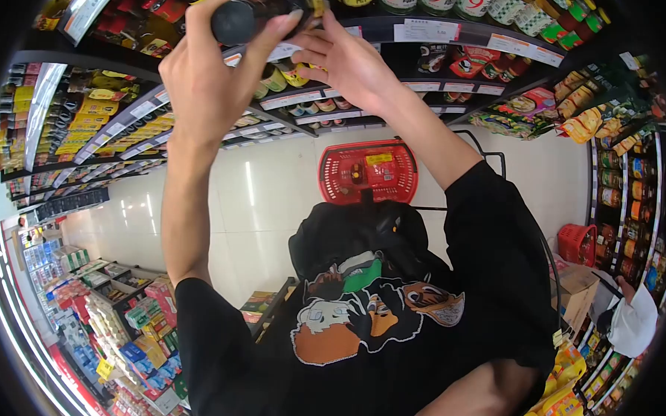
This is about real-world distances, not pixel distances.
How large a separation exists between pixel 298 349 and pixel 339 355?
4.6cm

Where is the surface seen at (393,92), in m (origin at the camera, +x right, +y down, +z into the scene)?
(0.072, -0.136, 0.240)

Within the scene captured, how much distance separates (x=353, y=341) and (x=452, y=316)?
0.418 ft

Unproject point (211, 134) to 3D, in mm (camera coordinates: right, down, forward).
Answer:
(-103, -62, 167)

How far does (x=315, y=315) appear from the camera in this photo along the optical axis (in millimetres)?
275

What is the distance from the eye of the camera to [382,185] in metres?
1.270

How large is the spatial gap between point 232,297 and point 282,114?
1.330m

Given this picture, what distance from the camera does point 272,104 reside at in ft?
2.013

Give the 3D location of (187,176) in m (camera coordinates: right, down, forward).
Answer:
(-0.142, -0.030, 0.190)

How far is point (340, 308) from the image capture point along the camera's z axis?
0.284 meters

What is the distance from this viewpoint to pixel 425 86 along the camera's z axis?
53.9cm

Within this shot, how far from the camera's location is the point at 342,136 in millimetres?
1296

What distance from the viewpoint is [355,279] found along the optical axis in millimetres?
340

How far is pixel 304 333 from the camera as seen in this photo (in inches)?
9.48

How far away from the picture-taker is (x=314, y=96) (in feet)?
1.970
